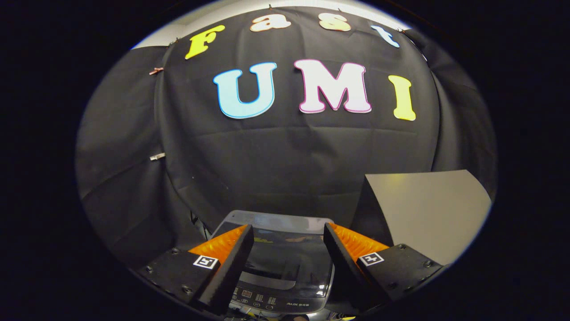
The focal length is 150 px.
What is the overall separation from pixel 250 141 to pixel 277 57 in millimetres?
519

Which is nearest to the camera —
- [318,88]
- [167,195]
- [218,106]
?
[318,88]

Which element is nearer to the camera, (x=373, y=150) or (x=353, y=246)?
(x=353, y=246)

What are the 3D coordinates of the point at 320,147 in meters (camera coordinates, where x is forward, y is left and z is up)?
(0.679, -0.152, 0.102)

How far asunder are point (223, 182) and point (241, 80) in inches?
25.54

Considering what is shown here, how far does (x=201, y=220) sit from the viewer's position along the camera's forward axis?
84.8 centimetres

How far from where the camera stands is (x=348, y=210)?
31.61 inches

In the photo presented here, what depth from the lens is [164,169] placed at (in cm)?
72.8

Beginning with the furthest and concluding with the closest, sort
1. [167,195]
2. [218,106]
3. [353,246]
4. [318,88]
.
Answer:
[167,195] > [218,106] > [318,88] > [353,246]

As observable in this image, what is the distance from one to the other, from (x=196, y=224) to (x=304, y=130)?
106.9cm

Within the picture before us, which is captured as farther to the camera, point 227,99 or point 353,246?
point 227,99

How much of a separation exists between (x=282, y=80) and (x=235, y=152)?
0.47m

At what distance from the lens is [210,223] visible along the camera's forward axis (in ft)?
2.88

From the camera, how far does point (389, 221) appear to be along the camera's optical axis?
147 mm

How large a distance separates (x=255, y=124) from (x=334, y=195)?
1.971ft

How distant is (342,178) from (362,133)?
284 millimetres

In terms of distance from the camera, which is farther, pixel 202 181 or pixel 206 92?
pixel 202 181

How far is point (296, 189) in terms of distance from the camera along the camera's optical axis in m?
0.78

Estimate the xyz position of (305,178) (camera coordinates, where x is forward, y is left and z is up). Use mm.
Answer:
(747, -84, -72)

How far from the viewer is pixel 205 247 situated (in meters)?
0.09

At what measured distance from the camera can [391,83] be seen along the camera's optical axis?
1.645ft

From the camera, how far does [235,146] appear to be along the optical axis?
2.321 ft

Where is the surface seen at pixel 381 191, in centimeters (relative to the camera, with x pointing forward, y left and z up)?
(21.5, -16.2, -4.9)
